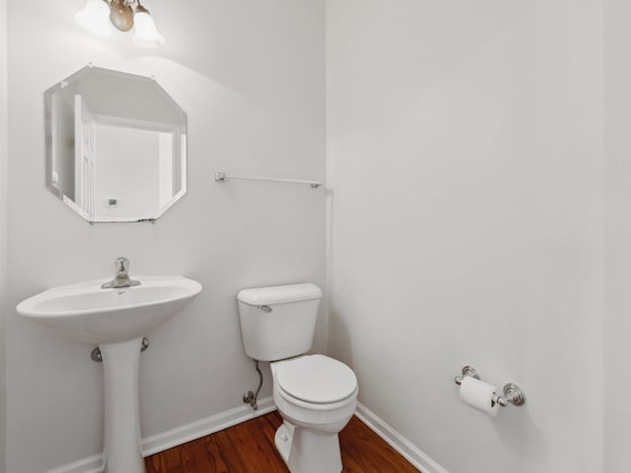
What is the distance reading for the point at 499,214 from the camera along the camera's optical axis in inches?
41.3

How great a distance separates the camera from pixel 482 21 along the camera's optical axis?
3.54ft

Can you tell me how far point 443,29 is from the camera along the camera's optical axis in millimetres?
1221

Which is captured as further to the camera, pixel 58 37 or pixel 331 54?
pixel 331 54

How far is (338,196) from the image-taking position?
184 centimetres

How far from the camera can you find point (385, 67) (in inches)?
59.3

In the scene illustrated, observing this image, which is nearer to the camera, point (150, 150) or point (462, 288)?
point (462, 288)

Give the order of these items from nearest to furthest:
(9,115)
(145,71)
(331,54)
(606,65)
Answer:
(606,65) → (9,115) → (145,71) → (331,54)

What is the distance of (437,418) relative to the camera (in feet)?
4.20

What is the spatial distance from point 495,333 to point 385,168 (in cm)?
86

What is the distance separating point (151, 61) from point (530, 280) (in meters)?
1.80

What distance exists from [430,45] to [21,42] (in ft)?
5.33

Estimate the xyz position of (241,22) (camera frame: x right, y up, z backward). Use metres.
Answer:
(-0.40, 1.15, -1.65)

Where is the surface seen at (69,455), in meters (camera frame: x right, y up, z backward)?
(-1.04, -0.93, -1.32)

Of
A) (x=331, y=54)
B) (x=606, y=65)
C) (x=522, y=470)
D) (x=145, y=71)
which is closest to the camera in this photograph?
(x=606, y=65)

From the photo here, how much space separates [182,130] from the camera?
1.51m

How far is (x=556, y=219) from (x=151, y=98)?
1.70 m

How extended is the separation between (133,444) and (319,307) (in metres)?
1.11

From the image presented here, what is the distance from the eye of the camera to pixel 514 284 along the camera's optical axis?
101cm

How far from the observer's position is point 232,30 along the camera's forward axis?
5.33ft

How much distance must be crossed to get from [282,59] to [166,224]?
3.74 feet

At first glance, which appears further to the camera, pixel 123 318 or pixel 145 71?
pixel 145 71

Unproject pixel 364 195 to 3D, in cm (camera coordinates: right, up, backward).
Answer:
(27, 22, -165)
